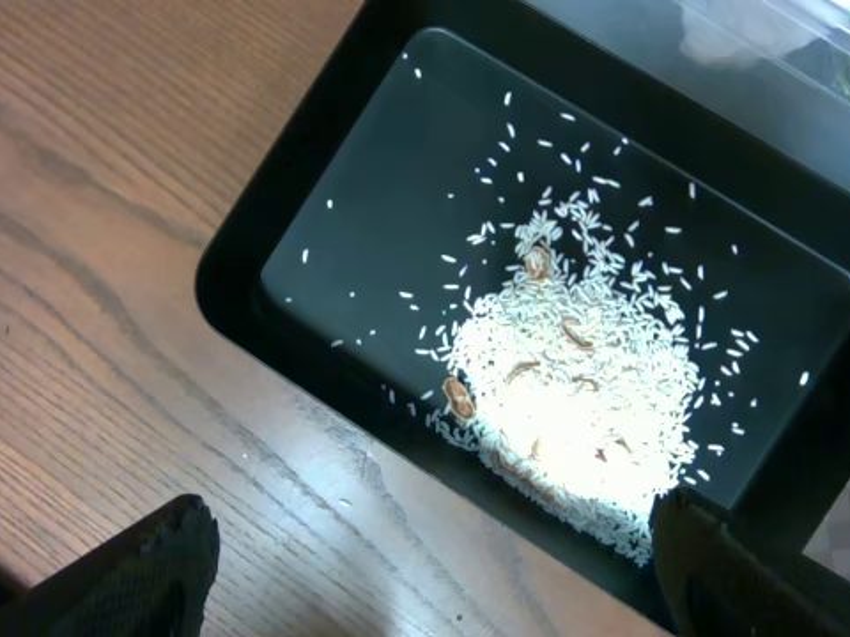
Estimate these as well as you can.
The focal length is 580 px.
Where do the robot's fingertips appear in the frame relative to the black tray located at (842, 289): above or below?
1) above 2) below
2

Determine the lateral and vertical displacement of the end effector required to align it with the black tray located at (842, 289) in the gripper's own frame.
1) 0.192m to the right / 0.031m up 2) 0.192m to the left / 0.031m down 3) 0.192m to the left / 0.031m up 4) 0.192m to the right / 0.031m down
4

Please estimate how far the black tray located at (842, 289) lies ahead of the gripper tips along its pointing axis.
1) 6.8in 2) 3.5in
1

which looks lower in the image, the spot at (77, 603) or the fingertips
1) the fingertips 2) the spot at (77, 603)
2

